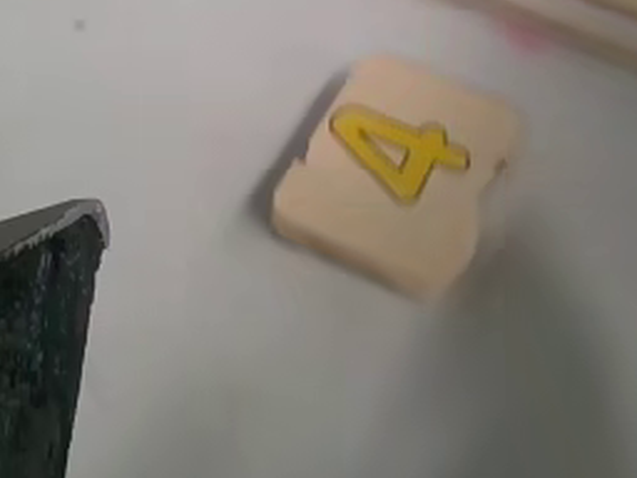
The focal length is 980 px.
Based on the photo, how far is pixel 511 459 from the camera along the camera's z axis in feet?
0.395

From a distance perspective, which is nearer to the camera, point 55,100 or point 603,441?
point 603,441

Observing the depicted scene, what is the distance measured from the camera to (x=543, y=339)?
5.15 inches

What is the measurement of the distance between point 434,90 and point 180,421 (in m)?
0.065

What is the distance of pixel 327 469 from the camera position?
0.384 ft

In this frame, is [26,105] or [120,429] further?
[26,105]

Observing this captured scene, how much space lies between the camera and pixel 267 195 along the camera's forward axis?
14.0 cm

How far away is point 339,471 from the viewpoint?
0.117m

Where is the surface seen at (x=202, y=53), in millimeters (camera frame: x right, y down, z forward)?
(-18, -30, 155)

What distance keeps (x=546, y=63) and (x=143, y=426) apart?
90 millimetres

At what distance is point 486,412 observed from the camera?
12.4 centimetres

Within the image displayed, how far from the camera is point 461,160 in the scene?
14.3cm

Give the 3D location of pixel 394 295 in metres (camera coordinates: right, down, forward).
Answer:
(0.010, 0.007, 0.132)

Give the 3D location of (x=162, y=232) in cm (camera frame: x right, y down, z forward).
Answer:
(-2.1, -0.1, 13.4)

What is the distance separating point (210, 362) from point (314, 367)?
0.013 m

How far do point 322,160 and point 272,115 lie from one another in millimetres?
14

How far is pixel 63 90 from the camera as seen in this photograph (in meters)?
0.147

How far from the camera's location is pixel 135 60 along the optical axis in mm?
153

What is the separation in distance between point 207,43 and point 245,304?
49 millimetres
